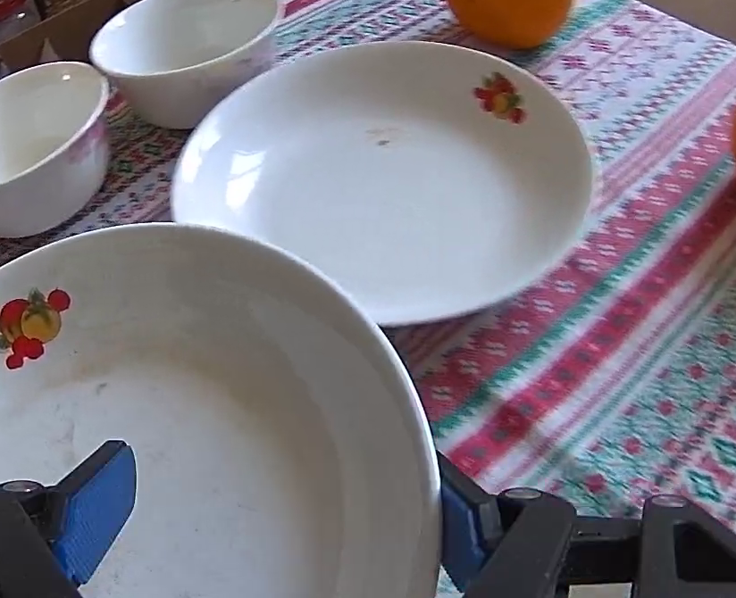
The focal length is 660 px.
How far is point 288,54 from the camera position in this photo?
0.395 m

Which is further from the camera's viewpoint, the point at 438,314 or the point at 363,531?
the point at 438,314

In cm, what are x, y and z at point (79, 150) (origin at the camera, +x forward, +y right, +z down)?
(28.8, -13.5, -7.1)

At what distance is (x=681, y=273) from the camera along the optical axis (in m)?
0.267

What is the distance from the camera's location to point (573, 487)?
0.708 ft

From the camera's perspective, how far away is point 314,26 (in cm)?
41.4

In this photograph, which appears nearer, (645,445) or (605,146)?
(645,445)

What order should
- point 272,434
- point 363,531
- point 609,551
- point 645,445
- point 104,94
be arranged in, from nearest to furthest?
point 609,551
point 363,531
point 272,434
point 645,445
point 104,94

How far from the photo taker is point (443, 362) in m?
0.252

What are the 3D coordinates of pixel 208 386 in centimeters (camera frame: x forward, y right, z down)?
(16.8, -4.1, 2.3)

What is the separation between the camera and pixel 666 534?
0.267 feet

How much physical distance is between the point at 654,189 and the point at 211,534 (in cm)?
25.5

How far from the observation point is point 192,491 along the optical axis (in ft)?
0.509

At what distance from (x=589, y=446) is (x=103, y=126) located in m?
0.263

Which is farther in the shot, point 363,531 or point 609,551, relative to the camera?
point 363,531

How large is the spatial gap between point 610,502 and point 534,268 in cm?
8.9

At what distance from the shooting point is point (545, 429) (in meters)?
0.230

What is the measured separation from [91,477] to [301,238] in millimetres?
200

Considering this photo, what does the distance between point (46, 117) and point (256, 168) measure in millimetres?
134

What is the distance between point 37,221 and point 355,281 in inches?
6.41

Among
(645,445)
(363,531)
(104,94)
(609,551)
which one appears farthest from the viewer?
(104,94)

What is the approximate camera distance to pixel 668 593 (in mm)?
66

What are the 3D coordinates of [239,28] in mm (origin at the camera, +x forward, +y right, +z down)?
(365, -72, -161)
